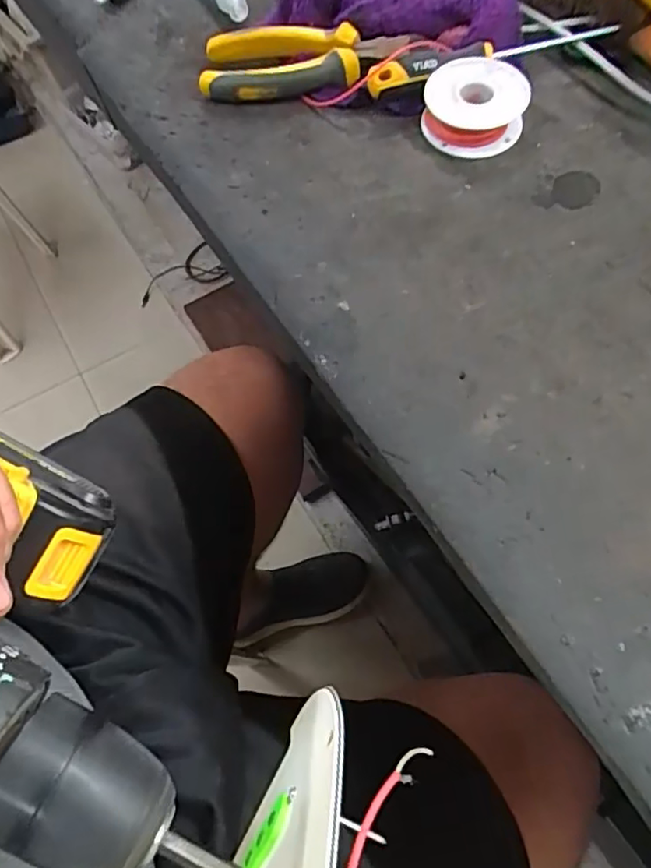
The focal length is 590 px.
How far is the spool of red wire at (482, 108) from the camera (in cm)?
36.8
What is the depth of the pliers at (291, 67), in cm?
39.9
